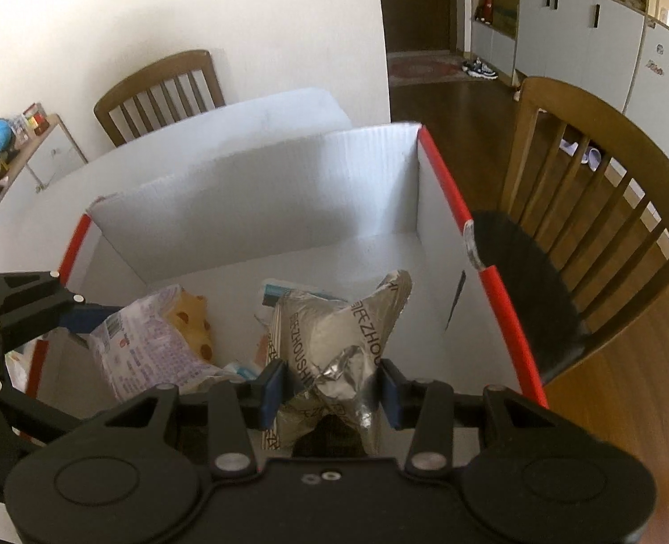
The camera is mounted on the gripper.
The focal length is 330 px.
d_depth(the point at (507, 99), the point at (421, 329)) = 163.7 cm
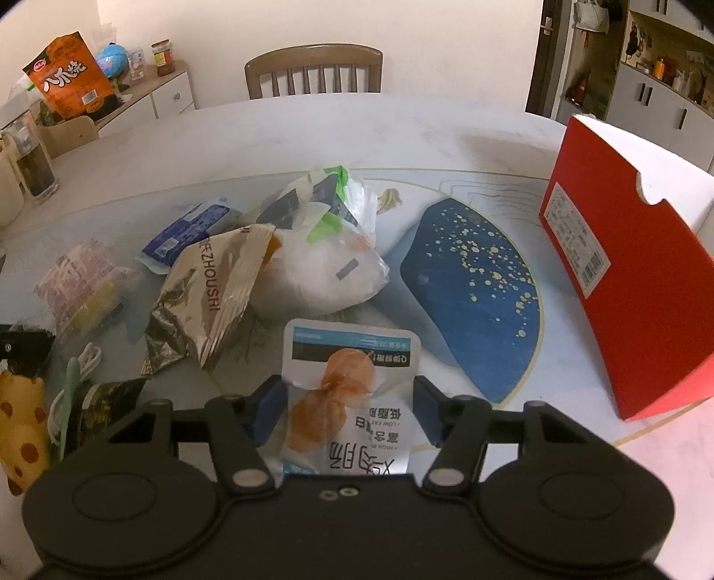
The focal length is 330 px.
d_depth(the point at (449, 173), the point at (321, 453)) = 19.0 cm
